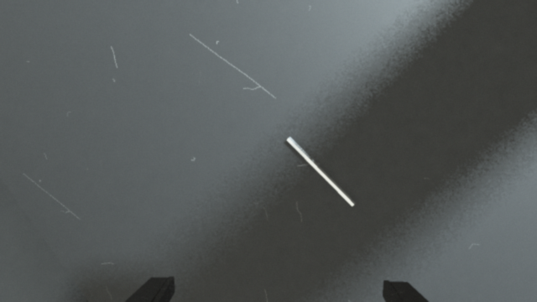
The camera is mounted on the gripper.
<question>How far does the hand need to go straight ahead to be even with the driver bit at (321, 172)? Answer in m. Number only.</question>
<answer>0.095</answer>
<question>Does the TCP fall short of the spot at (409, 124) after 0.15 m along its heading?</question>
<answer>no</answer>
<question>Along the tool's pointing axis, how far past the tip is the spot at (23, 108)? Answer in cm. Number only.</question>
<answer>15.8</answer>
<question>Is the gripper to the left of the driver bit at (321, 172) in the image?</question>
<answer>yes</answer>
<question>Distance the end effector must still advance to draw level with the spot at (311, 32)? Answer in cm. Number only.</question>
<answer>9.1</answer>
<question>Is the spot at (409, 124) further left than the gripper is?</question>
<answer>no</answer>
